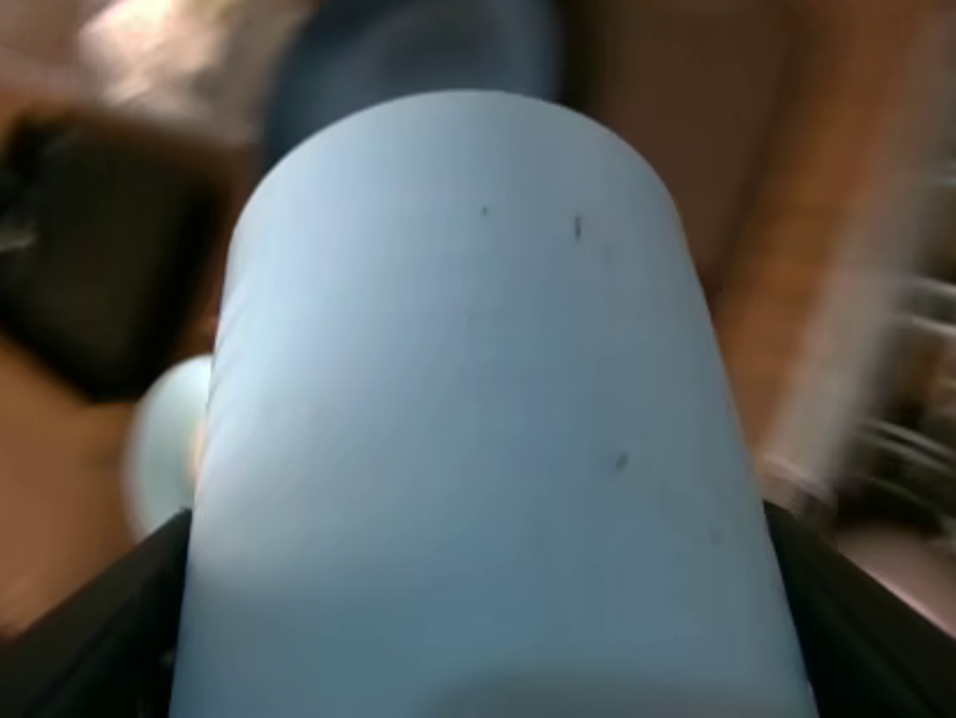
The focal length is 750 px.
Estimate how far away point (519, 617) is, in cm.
6.3
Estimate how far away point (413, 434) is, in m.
0.072
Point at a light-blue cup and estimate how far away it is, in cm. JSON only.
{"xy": [480, 547], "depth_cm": 6.6}
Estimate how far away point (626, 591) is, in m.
0.066
